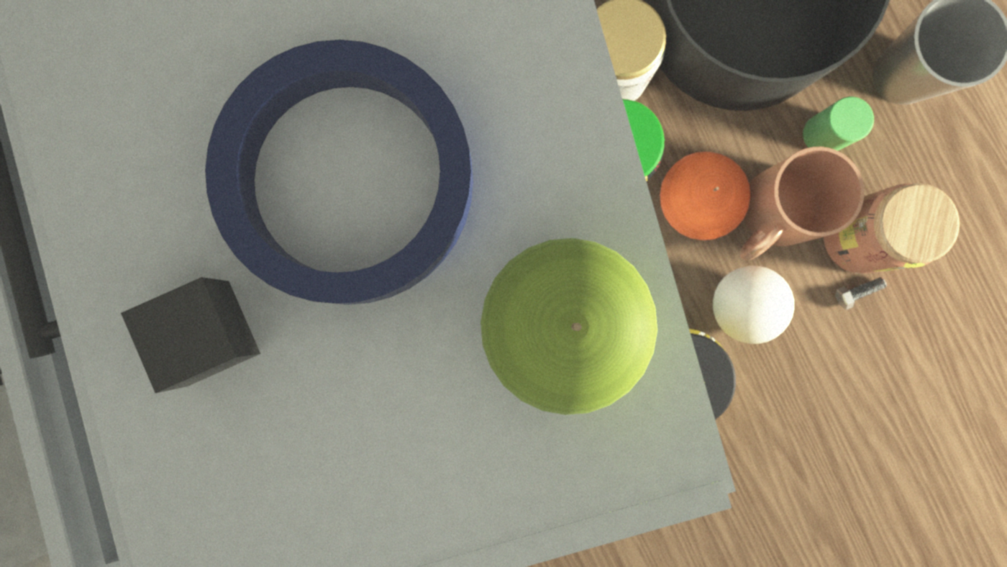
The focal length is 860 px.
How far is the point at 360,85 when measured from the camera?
345mm

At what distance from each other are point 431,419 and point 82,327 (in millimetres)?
144

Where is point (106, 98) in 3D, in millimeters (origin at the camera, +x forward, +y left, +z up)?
(348, 160, 74)

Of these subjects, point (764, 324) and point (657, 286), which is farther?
point (764, 324)

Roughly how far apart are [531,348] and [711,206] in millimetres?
522

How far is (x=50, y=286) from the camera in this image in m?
0.358

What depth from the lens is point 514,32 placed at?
1.146 feet

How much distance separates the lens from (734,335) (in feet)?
2.605

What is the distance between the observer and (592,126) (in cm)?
34.8

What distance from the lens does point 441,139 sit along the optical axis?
0.323 meters

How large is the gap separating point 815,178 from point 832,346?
0.536 feet

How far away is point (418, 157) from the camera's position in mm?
347

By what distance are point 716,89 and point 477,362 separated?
538mm

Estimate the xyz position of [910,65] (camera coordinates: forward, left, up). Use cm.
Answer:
(75.9, -35.7, 19.2)

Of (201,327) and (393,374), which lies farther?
(393,374)

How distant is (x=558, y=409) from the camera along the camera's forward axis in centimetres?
30.2

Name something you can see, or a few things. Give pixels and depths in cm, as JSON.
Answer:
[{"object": "cube", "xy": [190, 334], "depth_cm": 31.2}, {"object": "ball", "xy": [753, 304], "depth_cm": 77.0}]

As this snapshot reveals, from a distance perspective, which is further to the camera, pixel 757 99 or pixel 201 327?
pixel 757 99
